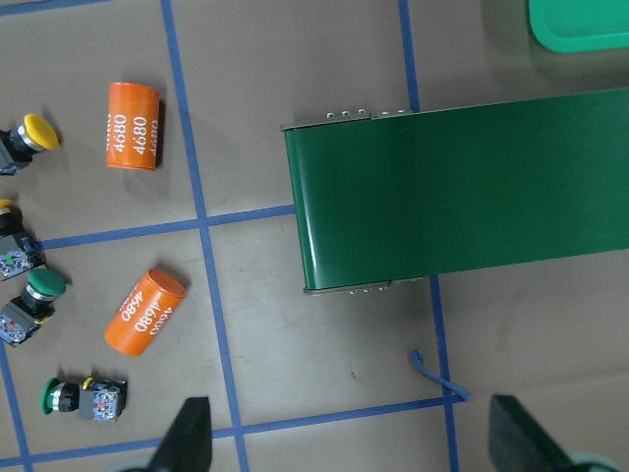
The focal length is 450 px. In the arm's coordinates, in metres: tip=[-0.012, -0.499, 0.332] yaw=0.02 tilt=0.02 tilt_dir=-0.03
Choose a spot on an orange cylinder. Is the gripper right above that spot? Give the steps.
Orange cylinder: pixel (147, 309)
Where the gripper would land: (323, 269)
Gap right in the image: about -0.173 m
Gap up in the image: about -0.042 m
Image right, in the arm's axes = (cos(yaw), sin(yaw)) = (cos(0.02), sin(0.02)) = (1.000, 0.020)
Image up, in the arm's axes = (-sin(yaw), cos(yaw)) = (-0.020, 1.000)
Move = gap right * image right + gap up * image up = -0.173 * (1.000, 0.020) + (-0.042) * (-0.020, 1.000) = (-0.172, -0.045) m
New position = tip + move = (-0.012, -0.499) + (-0.172, -0.045) = (-0.184, -0.544) m
Length of the move = sqrt((-0.172)^2 + (-0.045)^2) = 0.178 m
Lined up (within 0.02 m)? 0.178 >= 0.02, so no
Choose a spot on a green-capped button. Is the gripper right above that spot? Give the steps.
Green-capped button: pixel (46, 282)
Where the gripper would land: (323, 269)
Gap right in the image: about -0.280 m
Gap up in the image: about -0.016 m
Image right, in the arm's axes = (cos(yaw), sin(yaw)) = (cos(0.02), sin(0.02)) = (1.000, 0.020)
Image up, in the arm's axes = (-sin(yaw), cos(yaw)) = (-0.020, 1.000)
Move = gap right * image right + gap up * image up = -0.280 * (1.000, 0.020) + (-0.016) * (-0.020, 1.000) = (-0.280, -0.022) m
New position = tip + move = (-0.012, -0.499) + (-0.280, -0.022) = (-0.292, -0.521) m
Length of the move = sqrt((-0.280)^2 + (-0.022)^2) = 0.281 m
Lined up (within 0.02 m)? 0.281 >= 0.02, so no
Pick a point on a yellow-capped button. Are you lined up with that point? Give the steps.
Yellow-capped button: pixel (37, 128)
Where the gripper would land: (323, 269)
Gap right in the image: about -0.277 m
Gap up in the image: about 0.138 m
Image right, in the arm's axes = (cos(yaw), sin(yaw)) = (cos(0.02), sin(0.02)) = (1.000, 0.020)
Image up, in the arm's axes = (-sin(yaw), cos(yaw)) = (-0.020, 1.000)
Move = gap right * image right + gap up * image up = -0.277 * (1.000, 0.020) + 0.138 * (-0.020, 1.000) = (-0.280, 0.132) m
New position = tip + move = (-0.012, -0.499) + (-0.280, 0.132) = (-0.292, -0.367) m
Length of the move = sqrt((-0.280)^2 + 0.132^2) = 0.310 m
Lined up (within 0.02 m)? 0.310 >= 0.02, so no
